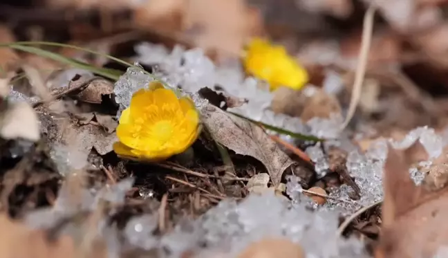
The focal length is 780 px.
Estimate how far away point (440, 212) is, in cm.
24.3
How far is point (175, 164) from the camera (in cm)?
26.6
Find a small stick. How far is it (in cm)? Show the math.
Pixel: (361, 63)
Endpoints: (343, 129), (372, 4)
Size in the image = sqrt((372 - 343)^2 + (129 - 4)^2) = 128 px
Real size ≈ 6.1 cm
Depth = focal length * real size / size in the image = 780 * 6.1 / 128 = 37.2 cm
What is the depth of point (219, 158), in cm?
27.5
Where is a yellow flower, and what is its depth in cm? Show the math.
Pixel: (156, 125)
Endpoints: (113, 145), (195, 108)
Size in the image = sqrt((195 - 113)^2 + (145 - 108)^2) = 90 px
Real size ≈ 3.1 cm
Depth = focal length * real size / size in the image = 780 * 3.1 / 90 = 26.9 cm
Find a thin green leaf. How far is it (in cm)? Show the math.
Pixel: (69, 61)
Endpoints: (10, 45), (119, 77)
Size in the image = sqrt((119 - 10)^2 + (77 - 45)^2) = 114 px
Real size ≈ 4.1 cm
Depth = focal length * real size / size in the image = 780 * 4.1 / 114 = 28.1 cm
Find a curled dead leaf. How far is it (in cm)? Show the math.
Pixel: (246, 140)
Endpoints: (201, 109), (286, 168)
Size in the image = sqrt((286 - 201)^2 + (168 - 109)^2) = 103 px
Real size ≈ 3.7 cm
Depth = focal length * real size / size in the image = 780 * 3.7 / 103 = 28.0 cm
